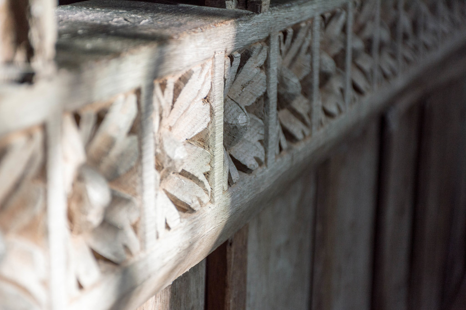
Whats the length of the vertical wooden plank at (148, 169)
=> About 113 millimetres
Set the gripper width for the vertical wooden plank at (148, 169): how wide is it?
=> About 9 millimetres
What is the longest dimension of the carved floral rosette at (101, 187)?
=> About 118 millimetres
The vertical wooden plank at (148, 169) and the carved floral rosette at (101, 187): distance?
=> About 53 millimetres
